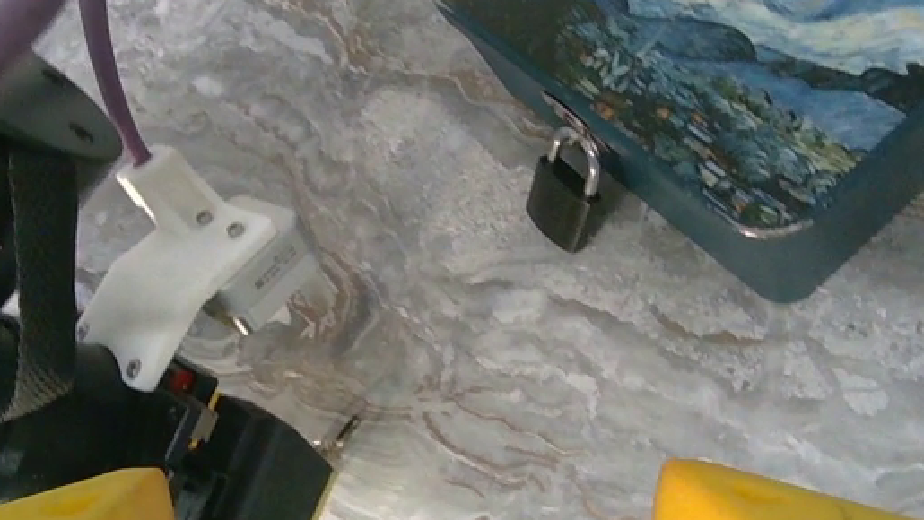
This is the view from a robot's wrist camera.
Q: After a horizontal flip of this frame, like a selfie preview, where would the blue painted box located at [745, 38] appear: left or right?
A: left
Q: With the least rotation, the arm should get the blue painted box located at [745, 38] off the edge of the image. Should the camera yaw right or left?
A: left
